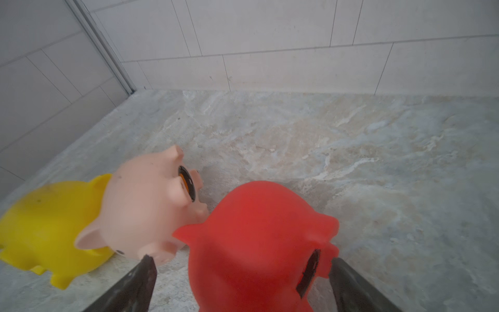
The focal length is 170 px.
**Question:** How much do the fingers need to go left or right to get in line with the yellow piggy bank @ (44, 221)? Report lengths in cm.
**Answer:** left 19.4 centimetres

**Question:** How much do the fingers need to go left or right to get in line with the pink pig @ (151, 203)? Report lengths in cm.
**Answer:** left 8.6 centimetres

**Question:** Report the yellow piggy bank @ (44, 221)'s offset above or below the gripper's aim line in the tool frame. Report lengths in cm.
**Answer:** down 3.4 centimetres

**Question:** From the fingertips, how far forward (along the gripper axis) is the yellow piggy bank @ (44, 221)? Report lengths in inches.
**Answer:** 2.6 inches

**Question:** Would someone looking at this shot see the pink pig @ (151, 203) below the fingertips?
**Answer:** no

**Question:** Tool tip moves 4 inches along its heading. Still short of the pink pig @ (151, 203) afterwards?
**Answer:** no

